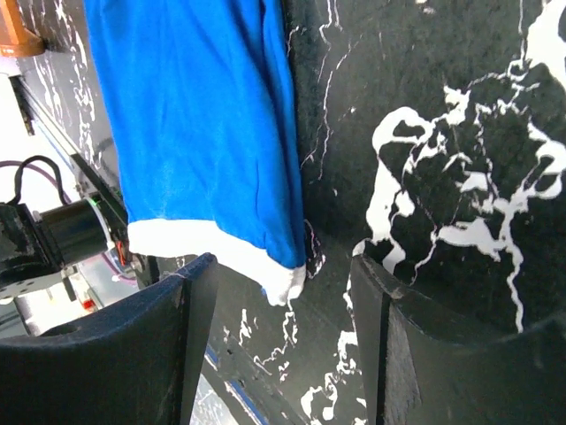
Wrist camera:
how much farther the spot at (260, 200) is than the spot at (327, 110): 2 cm.
